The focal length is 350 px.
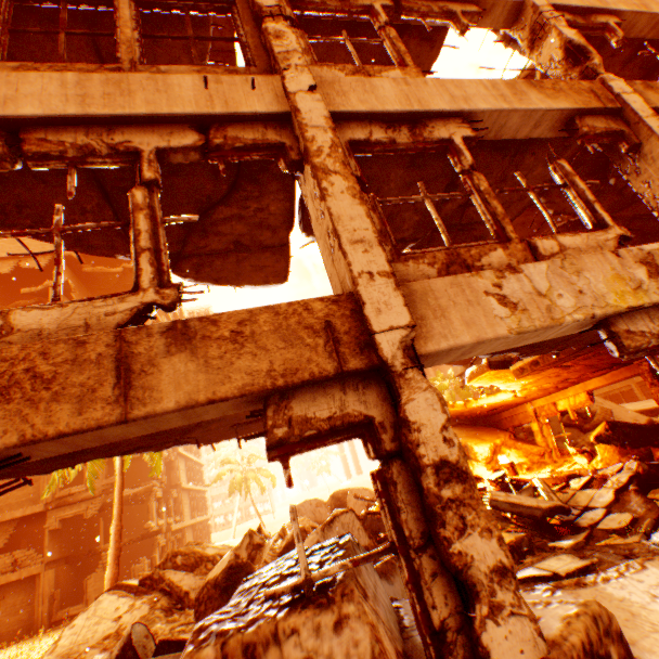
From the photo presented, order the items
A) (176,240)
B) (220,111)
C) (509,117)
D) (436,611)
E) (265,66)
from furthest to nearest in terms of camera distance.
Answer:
(176,240)
(509,117)
(265,66)
(220,111)
(436,611)

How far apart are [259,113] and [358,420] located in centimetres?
336

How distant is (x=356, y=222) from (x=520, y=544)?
19.5 feet

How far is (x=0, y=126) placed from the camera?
10.5 ft

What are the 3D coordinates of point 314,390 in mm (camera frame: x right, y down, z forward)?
(-108, 461, 2612)

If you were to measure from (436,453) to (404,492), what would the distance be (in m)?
0.35

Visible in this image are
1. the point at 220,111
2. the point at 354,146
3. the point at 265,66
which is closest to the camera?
the point at 220,111

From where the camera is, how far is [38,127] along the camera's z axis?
10.8ft

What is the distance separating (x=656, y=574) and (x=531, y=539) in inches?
139

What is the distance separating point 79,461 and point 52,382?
2.55 m

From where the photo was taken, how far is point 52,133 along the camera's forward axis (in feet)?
10.8

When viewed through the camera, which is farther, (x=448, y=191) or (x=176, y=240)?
(x=448, y=191)

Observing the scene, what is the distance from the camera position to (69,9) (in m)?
4.94

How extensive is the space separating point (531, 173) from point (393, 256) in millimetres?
4768

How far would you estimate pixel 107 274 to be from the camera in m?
30.5

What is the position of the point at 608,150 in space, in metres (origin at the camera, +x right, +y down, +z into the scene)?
(4.36, -2.80, 5.36)

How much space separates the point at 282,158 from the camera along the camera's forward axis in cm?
371

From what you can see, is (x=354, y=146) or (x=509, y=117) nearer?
(x=354, y=146)

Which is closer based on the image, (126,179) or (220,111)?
(220,111)

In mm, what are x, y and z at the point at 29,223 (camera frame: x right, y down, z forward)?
(-3860, -1362, 4509)

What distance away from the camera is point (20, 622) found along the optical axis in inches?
723

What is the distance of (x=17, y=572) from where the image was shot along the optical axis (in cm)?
1888

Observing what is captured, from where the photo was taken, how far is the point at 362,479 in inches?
2794
